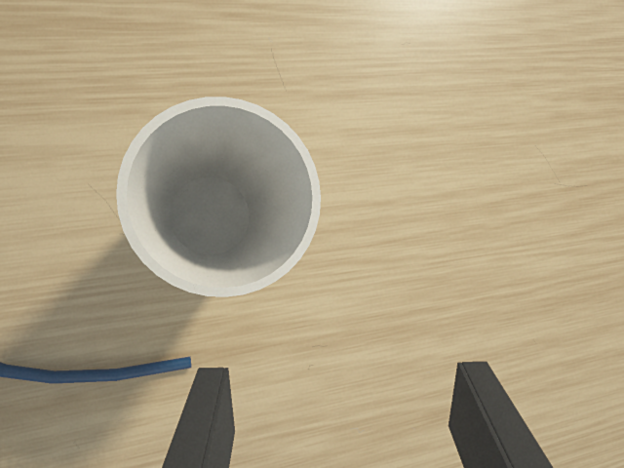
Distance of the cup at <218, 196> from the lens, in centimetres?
23.8cm
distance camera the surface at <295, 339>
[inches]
9.9in
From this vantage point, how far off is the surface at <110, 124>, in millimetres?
229mm
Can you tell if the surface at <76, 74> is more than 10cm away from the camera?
yes
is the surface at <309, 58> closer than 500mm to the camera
yes
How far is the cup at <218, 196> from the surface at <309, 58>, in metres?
0.095m
